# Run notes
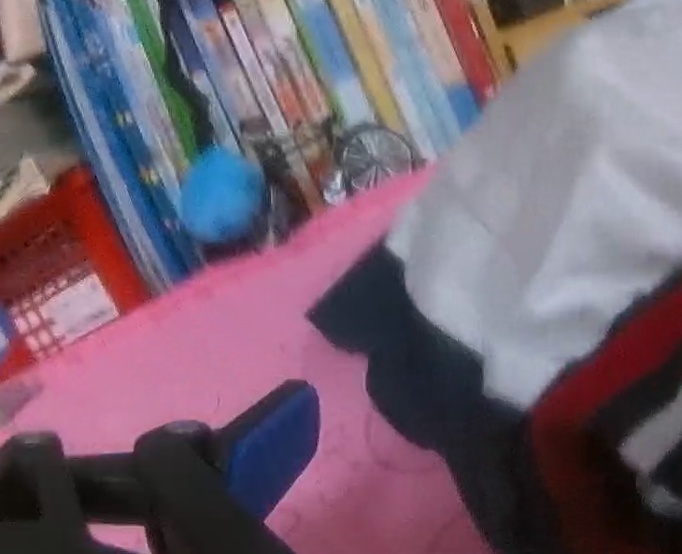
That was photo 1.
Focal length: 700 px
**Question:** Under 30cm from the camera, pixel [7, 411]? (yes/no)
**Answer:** no

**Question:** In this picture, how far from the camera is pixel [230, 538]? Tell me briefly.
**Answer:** Close to 7.7cm.

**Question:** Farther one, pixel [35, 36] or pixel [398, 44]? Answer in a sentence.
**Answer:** I think pixel [398, 44].

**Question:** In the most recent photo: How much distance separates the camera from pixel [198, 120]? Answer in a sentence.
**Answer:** I'd say 57.6cm.

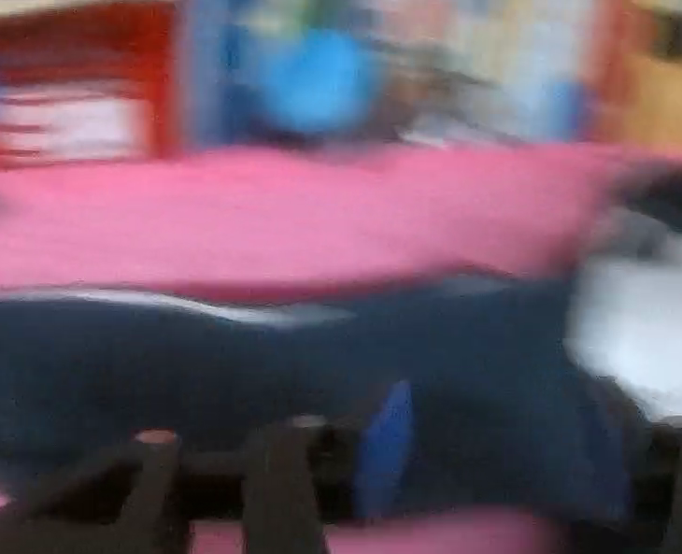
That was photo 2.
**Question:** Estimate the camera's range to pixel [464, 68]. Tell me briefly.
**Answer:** 53.4cm, roughly.

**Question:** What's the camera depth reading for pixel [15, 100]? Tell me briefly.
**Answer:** Roughly 44.1cm.

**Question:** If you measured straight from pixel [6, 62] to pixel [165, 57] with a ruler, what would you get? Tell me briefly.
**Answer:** approx 11.7cm

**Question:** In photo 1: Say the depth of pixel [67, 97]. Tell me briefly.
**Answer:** Approximately 53.9cm.

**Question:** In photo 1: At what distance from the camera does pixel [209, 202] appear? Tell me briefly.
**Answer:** 55.2cm from the camera.

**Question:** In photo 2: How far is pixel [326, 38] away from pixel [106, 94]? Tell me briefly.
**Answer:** Approximately 15.7cm.

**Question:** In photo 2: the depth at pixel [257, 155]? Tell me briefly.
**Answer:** 46.9cm or so.

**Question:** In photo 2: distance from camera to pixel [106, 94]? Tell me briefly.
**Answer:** 45.0cm, roughly.

